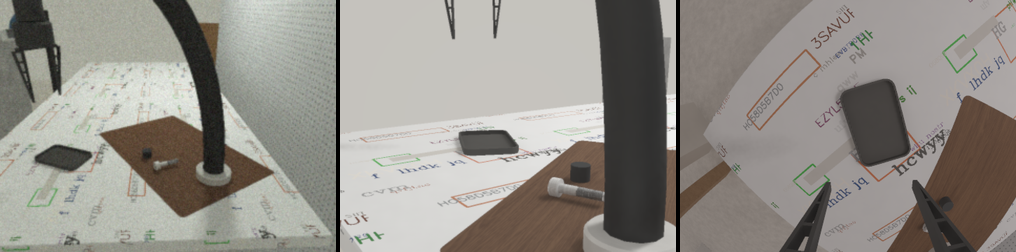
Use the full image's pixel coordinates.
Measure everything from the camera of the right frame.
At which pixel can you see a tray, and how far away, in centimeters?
(876, 122), 32.3 centimeters

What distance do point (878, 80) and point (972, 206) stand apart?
37.0 centimetres

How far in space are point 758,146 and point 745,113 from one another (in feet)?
0.229

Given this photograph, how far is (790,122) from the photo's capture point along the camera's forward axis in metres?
0.335

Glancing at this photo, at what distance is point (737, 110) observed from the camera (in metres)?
0.335

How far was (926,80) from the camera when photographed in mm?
303

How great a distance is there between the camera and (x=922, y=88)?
0.307 m

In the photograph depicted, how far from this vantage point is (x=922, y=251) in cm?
40.7

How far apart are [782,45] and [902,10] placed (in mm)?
215

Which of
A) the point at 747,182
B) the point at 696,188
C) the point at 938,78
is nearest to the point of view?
the point at 938,78

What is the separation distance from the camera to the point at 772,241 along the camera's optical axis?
1.673 meters

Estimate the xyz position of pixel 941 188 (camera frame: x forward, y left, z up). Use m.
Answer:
(0.354, -0.195, -0.132)

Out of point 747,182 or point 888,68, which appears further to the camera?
point 747,182

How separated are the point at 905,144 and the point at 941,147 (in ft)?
0.242

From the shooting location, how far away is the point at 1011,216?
1.226 feet

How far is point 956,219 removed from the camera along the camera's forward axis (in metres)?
0.375

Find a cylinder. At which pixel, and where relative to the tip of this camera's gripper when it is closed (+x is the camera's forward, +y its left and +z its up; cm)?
(946, 203), offset (18.9, -18.3, -11.5)

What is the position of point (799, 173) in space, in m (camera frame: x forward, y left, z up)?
(0.360, 0.095, -0.092)
